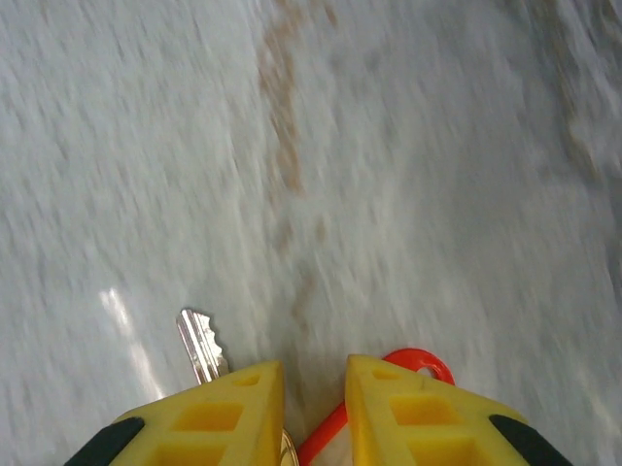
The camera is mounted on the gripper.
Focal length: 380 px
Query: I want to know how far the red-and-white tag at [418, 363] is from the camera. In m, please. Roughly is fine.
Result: Approximately 0.10 meters.
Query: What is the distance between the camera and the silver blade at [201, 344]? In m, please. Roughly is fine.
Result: Approximately 0.10 meters.
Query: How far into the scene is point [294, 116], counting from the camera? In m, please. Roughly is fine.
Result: Approximately 0.10 meters.
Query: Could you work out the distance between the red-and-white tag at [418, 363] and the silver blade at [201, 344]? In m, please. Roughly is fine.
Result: Approximately 0.05 meters.
